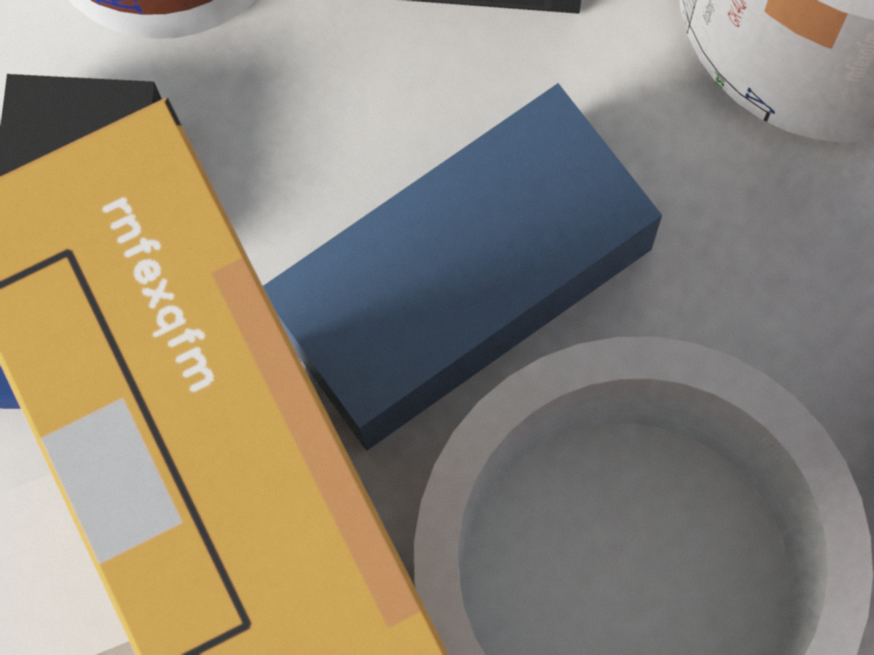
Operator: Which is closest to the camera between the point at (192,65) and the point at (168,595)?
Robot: the point at (168,595)
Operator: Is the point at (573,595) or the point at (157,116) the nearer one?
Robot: the point at (157,116)
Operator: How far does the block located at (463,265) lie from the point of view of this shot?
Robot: around 44.1 cm
